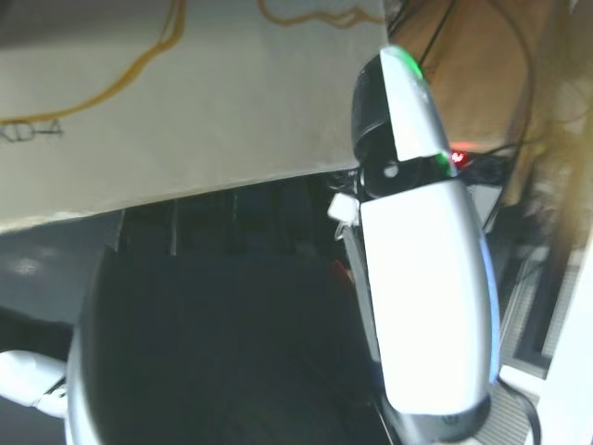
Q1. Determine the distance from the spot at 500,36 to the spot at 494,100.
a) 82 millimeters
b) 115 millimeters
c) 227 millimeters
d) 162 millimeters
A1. b

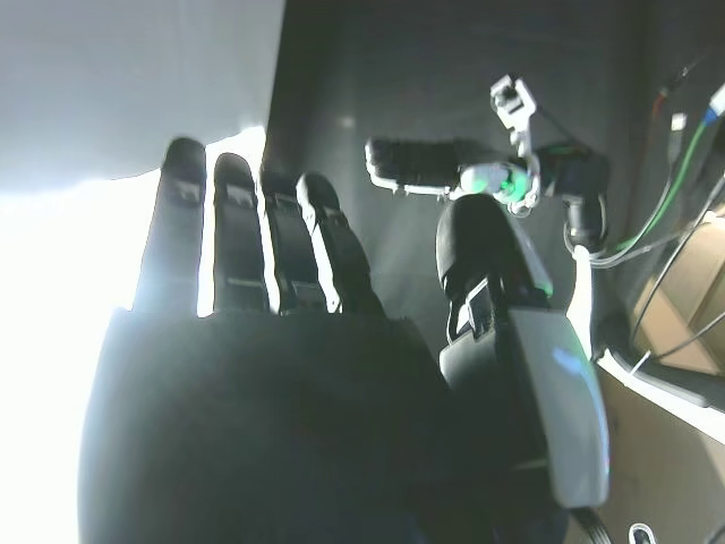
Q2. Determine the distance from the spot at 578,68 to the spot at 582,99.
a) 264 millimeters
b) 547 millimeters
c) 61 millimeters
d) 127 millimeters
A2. c

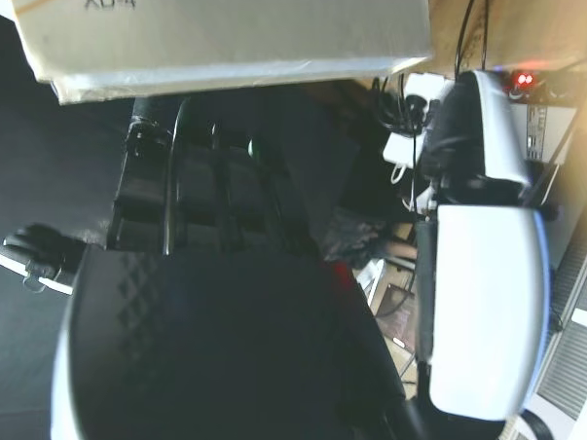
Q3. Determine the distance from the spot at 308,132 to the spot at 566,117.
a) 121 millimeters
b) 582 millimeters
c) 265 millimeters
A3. b

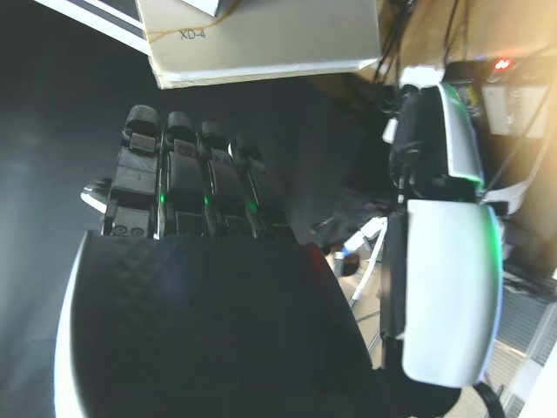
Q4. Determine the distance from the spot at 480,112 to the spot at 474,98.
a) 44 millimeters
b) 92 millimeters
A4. a

